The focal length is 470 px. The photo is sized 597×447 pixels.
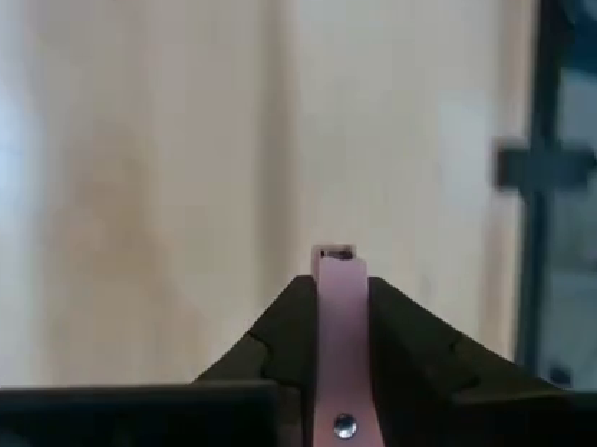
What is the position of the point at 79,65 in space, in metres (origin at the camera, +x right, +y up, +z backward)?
(-0.082, 0.060, -0.173)

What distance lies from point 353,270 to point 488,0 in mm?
187

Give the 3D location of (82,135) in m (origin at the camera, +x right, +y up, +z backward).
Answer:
(-0.082, 0.034, -0.177)

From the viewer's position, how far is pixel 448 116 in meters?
0.22

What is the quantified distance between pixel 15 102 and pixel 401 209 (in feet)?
0.54

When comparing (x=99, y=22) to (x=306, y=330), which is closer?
(x=306, y=330)

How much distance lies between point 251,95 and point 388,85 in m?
0.06

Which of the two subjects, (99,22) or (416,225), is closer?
(99,22)

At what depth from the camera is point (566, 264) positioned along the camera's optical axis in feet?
0.84

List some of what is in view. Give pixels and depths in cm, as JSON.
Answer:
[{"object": "thin pink strip", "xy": [340, 340], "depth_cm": 9.3}]

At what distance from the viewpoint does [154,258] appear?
0.19 metres

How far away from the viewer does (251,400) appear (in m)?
0.04

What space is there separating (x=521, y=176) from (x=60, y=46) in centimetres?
21.6

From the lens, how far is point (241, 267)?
20.2cm

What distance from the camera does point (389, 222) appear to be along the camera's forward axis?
22.1 centimetres

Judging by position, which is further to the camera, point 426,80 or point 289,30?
point 426,80

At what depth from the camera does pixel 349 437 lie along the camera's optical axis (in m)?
0.09

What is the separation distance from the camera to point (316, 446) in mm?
93
